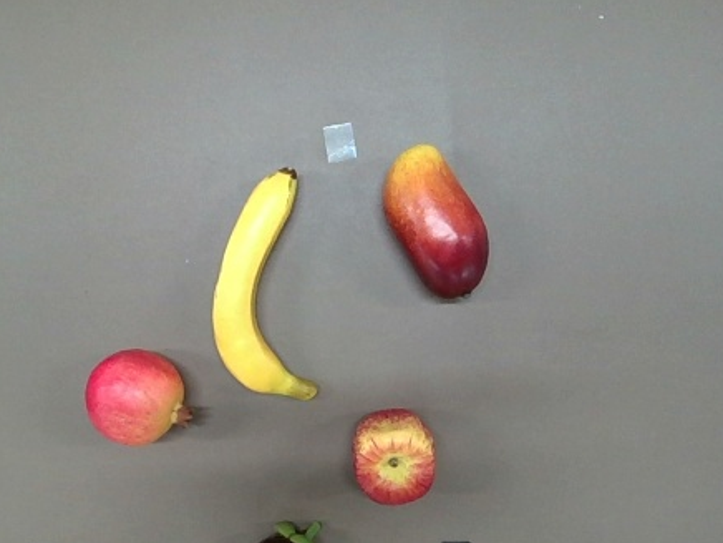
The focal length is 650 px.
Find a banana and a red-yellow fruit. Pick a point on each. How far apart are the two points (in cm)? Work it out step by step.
Banana: at (247, 357), depth: about 51.9 cm
Red-yellow fruit: at (440, 226), depth: about 47.7 cm
Offset in the image plane: about 17.7 cm
Depth offset = 51.9 - 47.7 = 4.2 cm
Distance = sqrt(offset in the image plane^2 + depth offset^2) = sqrt(17.7^2 + 4.2^2) = 18.2 cm
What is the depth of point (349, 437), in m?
0.55
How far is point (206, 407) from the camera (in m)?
0.56
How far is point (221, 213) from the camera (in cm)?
54.4
